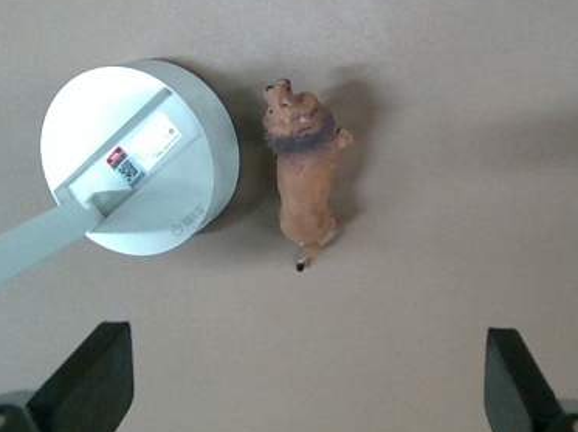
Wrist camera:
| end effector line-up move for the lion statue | 1.2 cm left, then 3.1 cm up |
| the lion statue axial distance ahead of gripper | 14.1 cm |
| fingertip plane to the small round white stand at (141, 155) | 20.3 cm |
